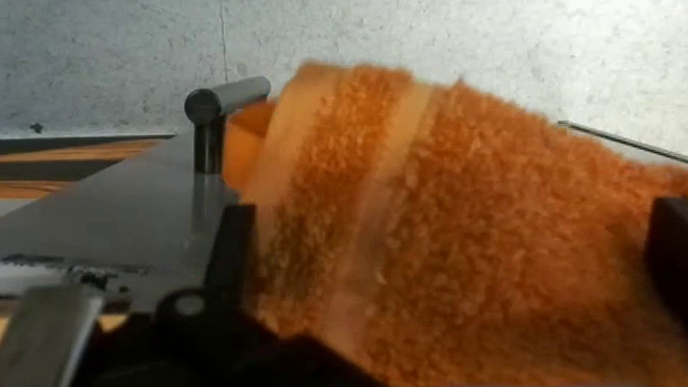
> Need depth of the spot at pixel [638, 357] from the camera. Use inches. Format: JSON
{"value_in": 5.4}
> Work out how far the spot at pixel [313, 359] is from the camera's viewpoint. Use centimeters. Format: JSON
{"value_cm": 9.5}
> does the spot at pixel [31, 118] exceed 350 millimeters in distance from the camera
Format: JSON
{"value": true}
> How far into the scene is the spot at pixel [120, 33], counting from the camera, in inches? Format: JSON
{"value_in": 28.6}
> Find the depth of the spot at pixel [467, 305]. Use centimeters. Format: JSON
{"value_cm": 14.5}
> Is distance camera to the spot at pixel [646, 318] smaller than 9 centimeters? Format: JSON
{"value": false}
